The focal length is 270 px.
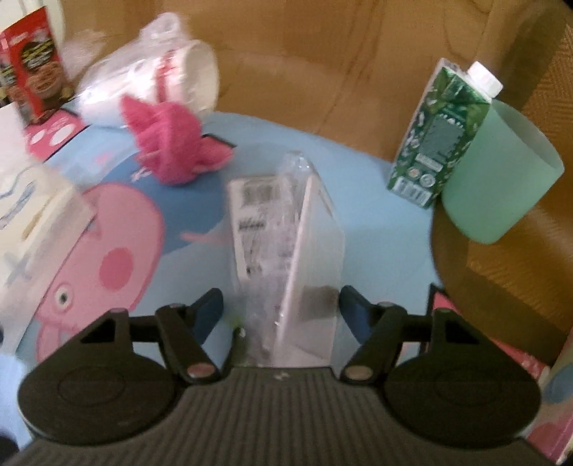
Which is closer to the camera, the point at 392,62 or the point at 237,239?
the point at 237,239

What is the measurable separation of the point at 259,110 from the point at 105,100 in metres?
0.17

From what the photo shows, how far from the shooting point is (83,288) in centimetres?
15.3

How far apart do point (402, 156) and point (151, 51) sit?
10.20 inches

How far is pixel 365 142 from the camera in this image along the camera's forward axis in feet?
0.84

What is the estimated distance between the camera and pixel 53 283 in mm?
150

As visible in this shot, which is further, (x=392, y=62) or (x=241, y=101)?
(x=241, y=101)

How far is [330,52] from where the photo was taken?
8.41 inches

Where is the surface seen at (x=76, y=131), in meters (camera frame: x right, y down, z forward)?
(-0.259, -0.130, 0.248)

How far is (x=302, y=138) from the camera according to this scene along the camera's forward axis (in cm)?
24.0

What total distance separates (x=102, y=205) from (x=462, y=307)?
296 mm

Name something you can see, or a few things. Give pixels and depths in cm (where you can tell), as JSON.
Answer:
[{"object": "clear plastic packet", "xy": [287, 251]}, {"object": "bagged white roll", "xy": [150, 75], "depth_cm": 18.5}, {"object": "green carton", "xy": [441, 133], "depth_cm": 16.1}, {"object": "table", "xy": [372, 201], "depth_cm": 21.0}, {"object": "white tissue pack", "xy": [32, 229]}, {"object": "pink fluffy cloth", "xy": [172, 143], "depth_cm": 16.9}]

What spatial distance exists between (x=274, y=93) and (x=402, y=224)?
0.20 metres

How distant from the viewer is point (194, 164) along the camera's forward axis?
0.19 m

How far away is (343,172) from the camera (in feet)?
0.73

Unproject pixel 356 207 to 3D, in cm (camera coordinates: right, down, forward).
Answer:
(6.0, -2.0, 20.4)

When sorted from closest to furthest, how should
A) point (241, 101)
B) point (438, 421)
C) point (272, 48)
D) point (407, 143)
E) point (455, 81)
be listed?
1. point (438, 421)
2. point (455, 81)
3. point (407, 143)
4. point (272, 48)
5. point (241, 101)

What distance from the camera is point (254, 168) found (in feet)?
0.71
